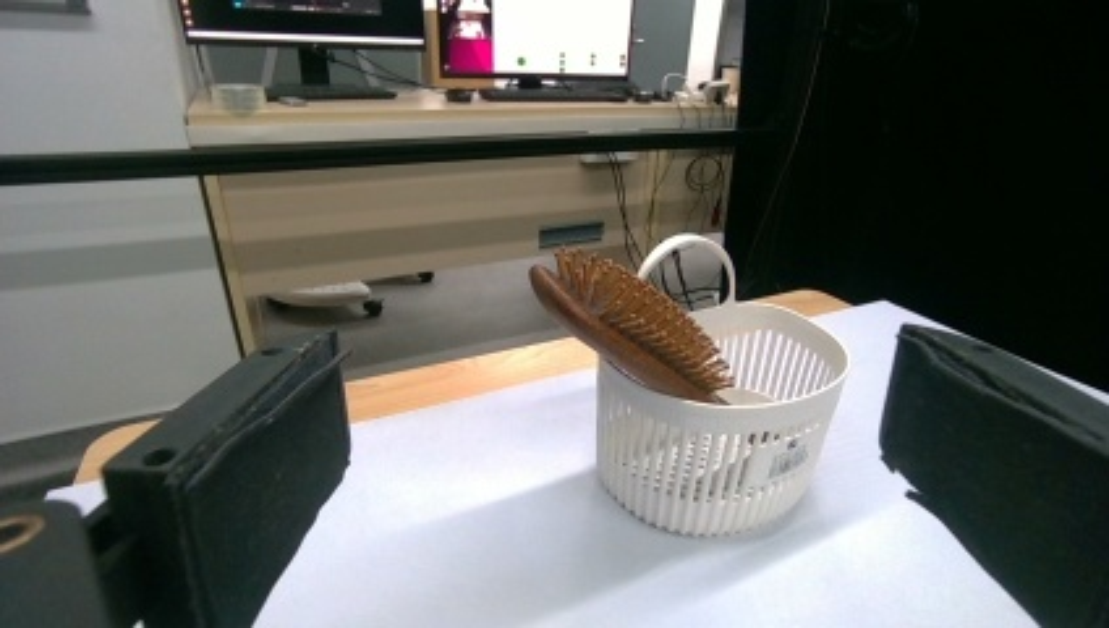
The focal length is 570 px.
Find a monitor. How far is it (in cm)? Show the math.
Pixel: (524, 43)
Edges: (438, 44), (631, 44)
Size in the image = 631 - 438 = 193 px
Physical size ≈ 61.0 cm
Distance from the camera = focal length × physical size / size in the image = 570 × 61.0 / 193 = 180.2 cm
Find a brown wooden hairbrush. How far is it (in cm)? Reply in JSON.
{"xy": [610, 307], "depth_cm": 27.4}
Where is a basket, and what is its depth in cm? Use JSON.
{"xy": [707, 464], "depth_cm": 31.3}
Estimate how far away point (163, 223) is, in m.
1.189
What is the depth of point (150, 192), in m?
1.158
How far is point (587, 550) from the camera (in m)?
0.331
